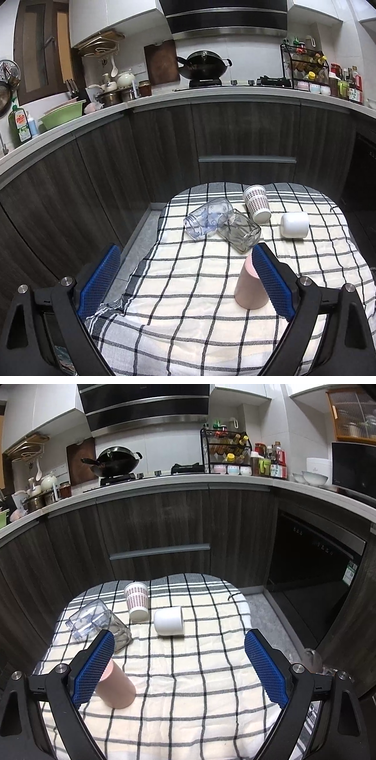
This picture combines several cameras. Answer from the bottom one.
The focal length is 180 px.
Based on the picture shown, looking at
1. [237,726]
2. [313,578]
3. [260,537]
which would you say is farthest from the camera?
[260,537]

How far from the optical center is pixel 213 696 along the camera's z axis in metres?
0.275

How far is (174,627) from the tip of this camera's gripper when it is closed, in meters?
0.271

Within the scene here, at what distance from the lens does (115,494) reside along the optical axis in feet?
2.641

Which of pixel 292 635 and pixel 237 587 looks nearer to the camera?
pixel 292 635

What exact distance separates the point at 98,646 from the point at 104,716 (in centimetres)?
29.2

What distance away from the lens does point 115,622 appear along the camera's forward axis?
0.387m

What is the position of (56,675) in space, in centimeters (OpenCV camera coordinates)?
(-6.0, 4.7, 5.5)

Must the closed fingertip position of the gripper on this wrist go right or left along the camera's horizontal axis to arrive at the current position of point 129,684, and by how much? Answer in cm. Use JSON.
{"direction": "left", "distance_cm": 10.1}

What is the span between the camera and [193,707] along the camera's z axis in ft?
0.843

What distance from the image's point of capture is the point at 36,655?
59.6 centimetres

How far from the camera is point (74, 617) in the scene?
1.259 feet

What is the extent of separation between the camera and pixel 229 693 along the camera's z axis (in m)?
0.276

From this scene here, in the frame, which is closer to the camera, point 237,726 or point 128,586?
point 237,726

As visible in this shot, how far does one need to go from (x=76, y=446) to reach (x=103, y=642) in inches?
66.03

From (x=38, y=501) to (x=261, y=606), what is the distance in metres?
1.965

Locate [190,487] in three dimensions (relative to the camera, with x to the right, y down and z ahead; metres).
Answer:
(0.018, -0.433, 0.839)

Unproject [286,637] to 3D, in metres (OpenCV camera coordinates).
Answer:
(0.602, 0.382, 0.912)

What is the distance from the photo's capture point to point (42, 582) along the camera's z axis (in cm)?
77.2

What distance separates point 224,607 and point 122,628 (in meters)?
0.282

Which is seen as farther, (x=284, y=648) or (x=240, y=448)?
(x=240, y=448)

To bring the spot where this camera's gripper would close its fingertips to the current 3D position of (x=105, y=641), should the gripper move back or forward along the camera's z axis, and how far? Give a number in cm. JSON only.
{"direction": "back", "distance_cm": 3.4}

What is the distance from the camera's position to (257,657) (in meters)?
0.088

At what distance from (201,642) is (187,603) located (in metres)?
0.147

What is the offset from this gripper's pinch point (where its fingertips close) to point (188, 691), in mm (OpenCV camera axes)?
(8, 186, 160)

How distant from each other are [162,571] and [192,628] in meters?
0.679

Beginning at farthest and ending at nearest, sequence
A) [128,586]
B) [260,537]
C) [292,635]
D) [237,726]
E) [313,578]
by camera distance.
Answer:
1. [260,537]
2. [292,635]
3. [313,578]
4. [128,586]
5. [237,726]
